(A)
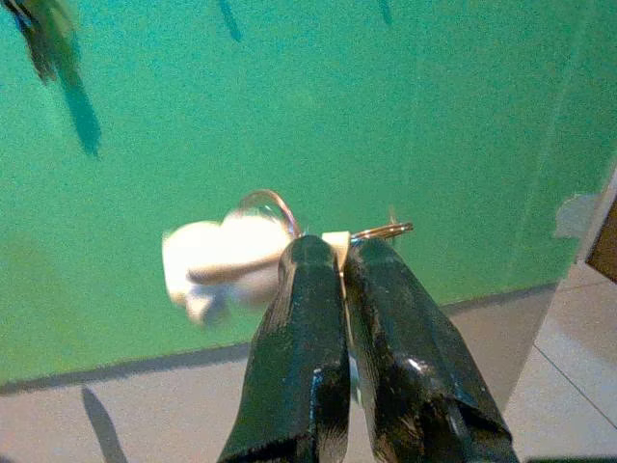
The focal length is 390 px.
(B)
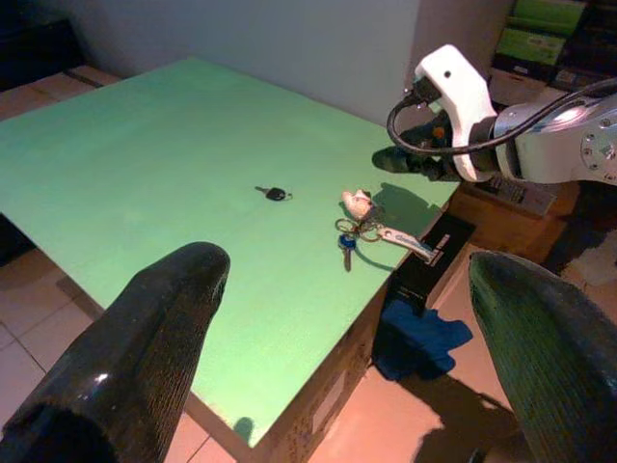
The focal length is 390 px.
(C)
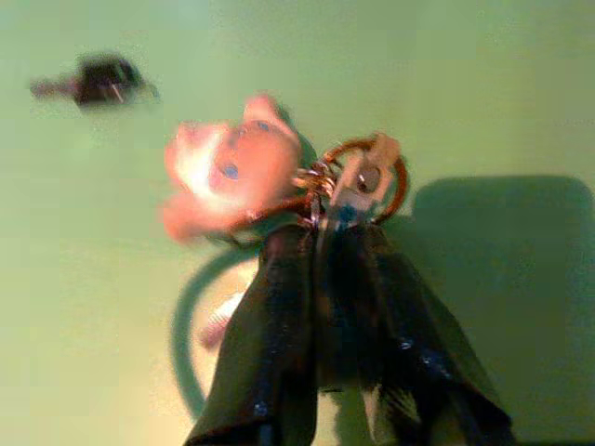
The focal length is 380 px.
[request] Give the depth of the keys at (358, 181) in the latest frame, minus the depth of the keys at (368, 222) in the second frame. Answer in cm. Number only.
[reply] -34.8
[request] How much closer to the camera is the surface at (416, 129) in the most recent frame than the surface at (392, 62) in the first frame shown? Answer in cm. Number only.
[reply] 12.2
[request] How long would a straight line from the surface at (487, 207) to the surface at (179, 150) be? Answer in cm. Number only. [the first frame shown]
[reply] 23.7
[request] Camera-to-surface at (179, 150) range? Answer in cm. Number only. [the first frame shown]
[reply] 23.4
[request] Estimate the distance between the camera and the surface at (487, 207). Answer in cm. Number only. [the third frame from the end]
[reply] 31.2
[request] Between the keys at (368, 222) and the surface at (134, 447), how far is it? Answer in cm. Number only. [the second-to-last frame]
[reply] 39.9
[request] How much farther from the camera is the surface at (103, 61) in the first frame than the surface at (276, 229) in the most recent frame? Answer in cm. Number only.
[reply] 10.4
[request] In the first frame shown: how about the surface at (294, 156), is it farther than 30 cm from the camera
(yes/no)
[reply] No
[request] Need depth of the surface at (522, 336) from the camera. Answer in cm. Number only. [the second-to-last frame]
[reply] 7.8
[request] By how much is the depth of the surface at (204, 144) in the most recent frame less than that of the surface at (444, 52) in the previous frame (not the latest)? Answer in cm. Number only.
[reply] 19.0
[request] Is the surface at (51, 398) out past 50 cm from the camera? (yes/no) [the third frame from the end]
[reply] No
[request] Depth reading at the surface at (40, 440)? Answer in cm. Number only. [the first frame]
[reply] 35.4
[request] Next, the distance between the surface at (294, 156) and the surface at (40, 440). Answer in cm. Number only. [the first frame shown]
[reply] 35.2
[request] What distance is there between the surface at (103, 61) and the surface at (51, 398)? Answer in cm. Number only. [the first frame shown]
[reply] 28.8
